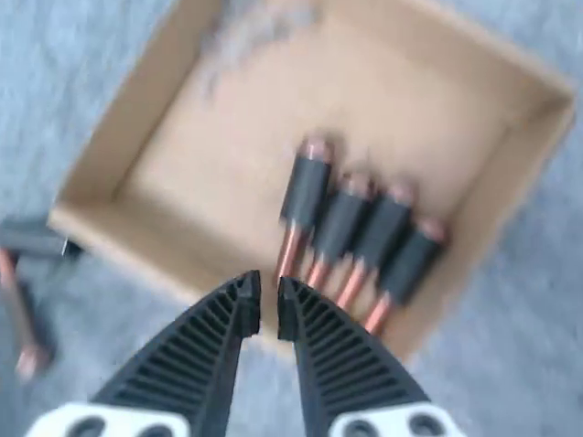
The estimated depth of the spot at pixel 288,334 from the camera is 4.7 inches.
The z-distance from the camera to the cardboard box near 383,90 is 8.8 inches.
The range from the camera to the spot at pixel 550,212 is 8.2 inches.
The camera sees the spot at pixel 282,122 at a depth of 8.9 inches.
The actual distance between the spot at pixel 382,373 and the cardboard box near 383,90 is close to 6.7 inches.
